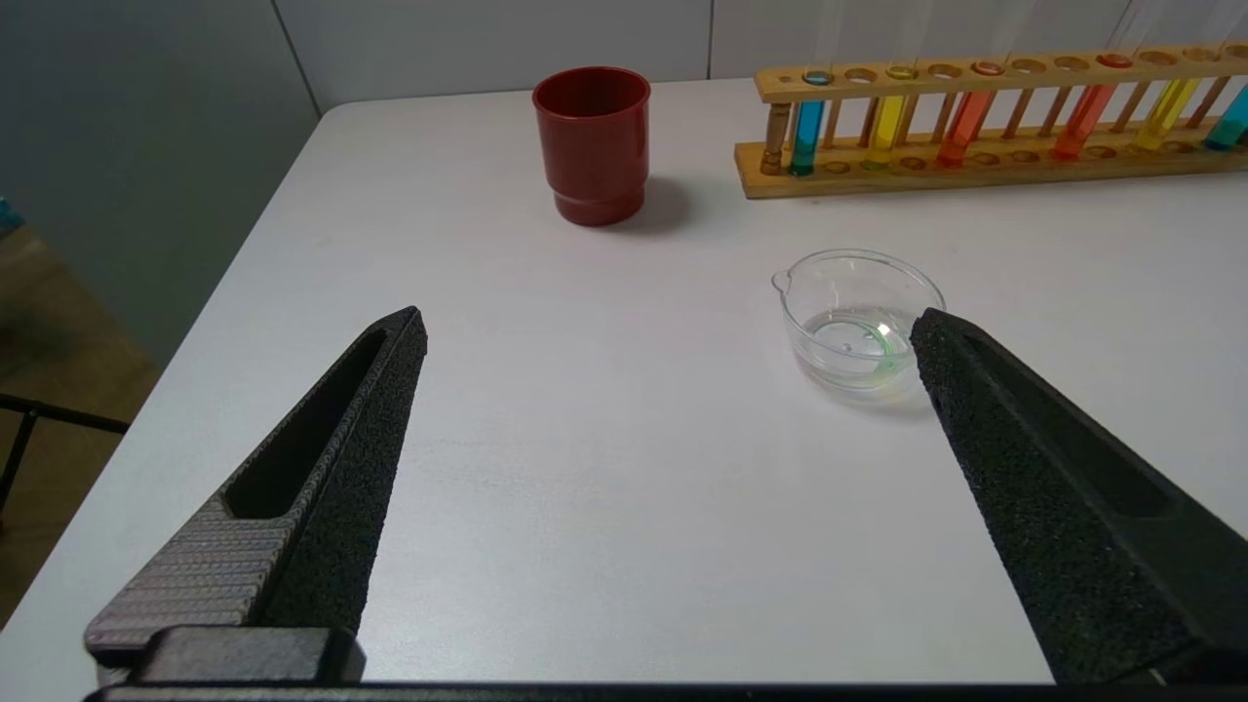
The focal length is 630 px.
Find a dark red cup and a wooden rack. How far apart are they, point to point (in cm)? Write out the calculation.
Dark red cup: at (591, 98), depth ~ 47.1 cm
Wooden rack: at (1011, 152), depth ~ 49.4 cm
Offset across the image ~ 33.4 cm
Depth offset = 49.4 - 47.1 = 2.3 cm
Distance = sqrt(offset across the image**2 + depth offset**2) = sqrt(33.4**2 + 2.3**2) = 33.5 cm
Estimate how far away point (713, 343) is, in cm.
38.6
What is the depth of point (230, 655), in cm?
6.0
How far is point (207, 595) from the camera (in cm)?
6.6
